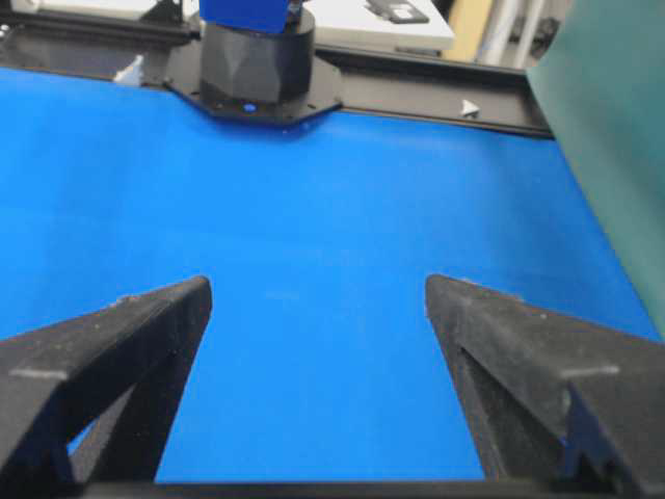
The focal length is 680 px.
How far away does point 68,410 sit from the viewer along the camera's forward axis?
0.291 feet

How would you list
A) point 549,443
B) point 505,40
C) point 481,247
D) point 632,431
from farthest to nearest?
1. point 505,40
2. point 481,247
3. point 549,443
4. point 632,431

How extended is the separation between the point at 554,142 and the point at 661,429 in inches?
30.81

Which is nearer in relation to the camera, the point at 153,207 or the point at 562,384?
the point at 562,384

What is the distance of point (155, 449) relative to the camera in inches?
4.87

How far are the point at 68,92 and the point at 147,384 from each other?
2.193ft

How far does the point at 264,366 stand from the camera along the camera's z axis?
474mm

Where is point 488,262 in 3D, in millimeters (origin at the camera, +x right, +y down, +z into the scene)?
(144, 3, 607)

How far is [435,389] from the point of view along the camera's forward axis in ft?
1.583

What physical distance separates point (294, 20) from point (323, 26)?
421mm

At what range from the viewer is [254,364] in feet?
1.553

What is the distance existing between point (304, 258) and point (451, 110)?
363 millimetres

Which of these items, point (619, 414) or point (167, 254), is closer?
point (619, 414)

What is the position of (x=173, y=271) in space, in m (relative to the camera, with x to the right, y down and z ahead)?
(-0.122, 0.010, 0.533)

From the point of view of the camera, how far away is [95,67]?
0.801m

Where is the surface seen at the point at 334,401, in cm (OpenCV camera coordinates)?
(0.4, 9.7, 45.9)

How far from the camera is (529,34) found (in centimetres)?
261.3

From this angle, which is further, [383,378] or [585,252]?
[585,252]

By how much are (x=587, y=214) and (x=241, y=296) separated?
0.383 meters

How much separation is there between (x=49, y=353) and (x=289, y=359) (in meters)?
0.390

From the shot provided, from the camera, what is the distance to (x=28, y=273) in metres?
0.506

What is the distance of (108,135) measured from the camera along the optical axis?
66.8cm

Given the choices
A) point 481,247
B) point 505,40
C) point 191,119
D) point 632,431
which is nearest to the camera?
point 632,431
